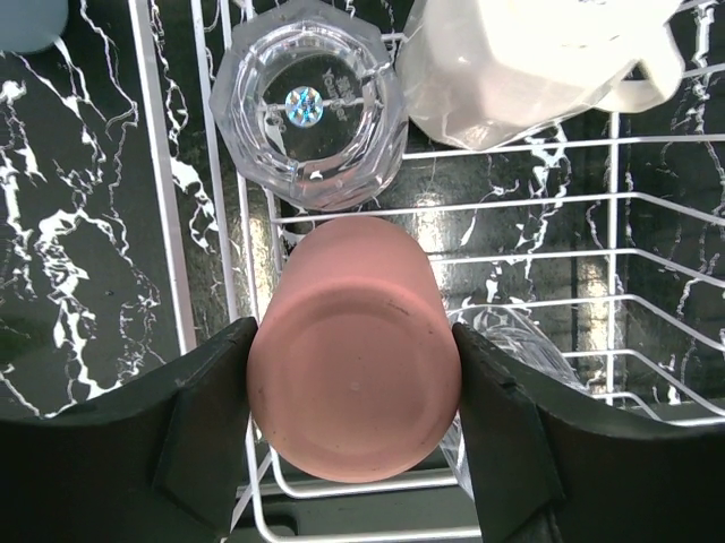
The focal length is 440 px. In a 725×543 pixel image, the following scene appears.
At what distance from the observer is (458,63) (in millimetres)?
142

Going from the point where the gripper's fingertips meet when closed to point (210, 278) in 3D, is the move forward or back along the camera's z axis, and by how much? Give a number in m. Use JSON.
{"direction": "forward", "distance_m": 0.118}

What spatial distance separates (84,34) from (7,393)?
0.223 m

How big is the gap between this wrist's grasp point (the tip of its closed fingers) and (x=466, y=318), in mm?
142

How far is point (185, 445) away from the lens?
81 millimetres

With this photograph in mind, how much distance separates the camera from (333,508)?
0.291m

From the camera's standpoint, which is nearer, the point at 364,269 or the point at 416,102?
the point at 364,269

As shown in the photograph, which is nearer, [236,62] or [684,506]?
[684,506]

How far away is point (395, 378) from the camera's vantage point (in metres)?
0.119

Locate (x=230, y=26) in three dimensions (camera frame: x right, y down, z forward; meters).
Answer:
(-0.075, -0.140, 0.246)

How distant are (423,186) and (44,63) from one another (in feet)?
0.743

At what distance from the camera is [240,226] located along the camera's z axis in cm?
26.3

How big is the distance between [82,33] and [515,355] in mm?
290

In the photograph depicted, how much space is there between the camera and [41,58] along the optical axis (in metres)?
0.247

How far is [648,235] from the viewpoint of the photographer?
26.9cm

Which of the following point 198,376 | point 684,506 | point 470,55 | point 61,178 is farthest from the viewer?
point 61,178

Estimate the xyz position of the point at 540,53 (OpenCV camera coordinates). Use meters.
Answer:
(0.050, -0.063, 0.125)

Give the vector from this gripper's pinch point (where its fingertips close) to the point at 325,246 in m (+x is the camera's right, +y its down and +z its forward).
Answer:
(-0.011, -0.029, 0.000)

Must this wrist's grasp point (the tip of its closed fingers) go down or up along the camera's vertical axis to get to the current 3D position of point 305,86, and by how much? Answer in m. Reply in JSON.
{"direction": "up", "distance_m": 0.083}

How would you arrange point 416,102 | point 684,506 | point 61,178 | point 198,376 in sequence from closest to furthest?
point 684,506, point 198,376, point 416,102, point 61,178

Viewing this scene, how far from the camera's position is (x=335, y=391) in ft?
0.392

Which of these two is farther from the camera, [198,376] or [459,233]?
[459,233]

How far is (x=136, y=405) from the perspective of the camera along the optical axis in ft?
0.252

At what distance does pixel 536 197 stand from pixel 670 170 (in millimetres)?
83

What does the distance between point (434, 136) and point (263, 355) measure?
0.511 ft

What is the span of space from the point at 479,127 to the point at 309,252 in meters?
0.086

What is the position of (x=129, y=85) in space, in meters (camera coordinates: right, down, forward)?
(-0.134, -0.109, 0.250)
